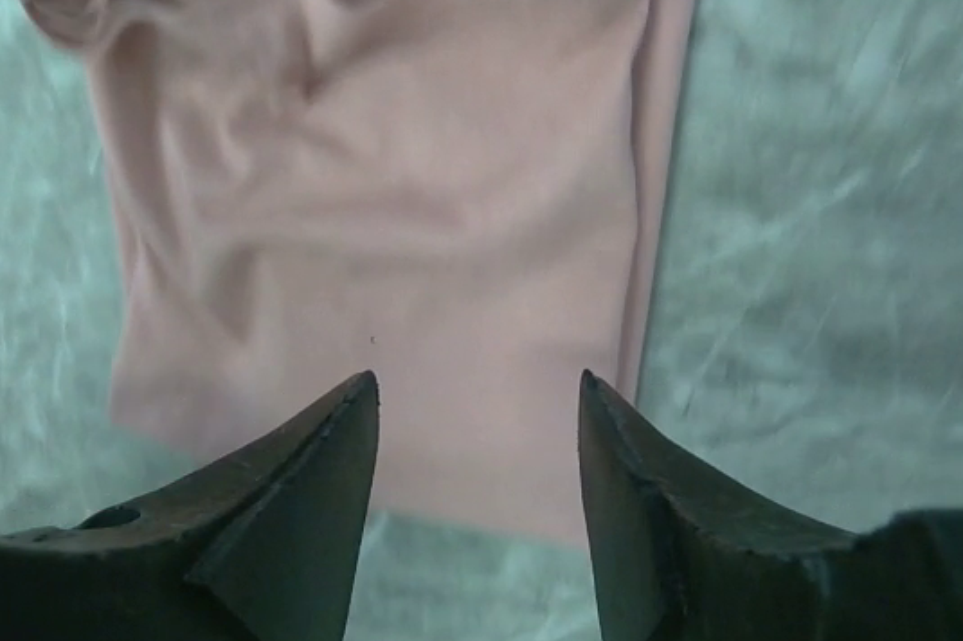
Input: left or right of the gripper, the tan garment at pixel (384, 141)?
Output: It's left for the tan garment.
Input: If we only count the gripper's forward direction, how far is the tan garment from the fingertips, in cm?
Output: Approximately 9.7 cm.
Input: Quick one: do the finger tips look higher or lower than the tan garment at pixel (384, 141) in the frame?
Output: In the frame, the finger tips appear lower than the tan garment at pixel (384, 141).
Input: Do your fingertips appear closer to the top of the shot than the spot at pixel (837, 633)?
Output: Yes.
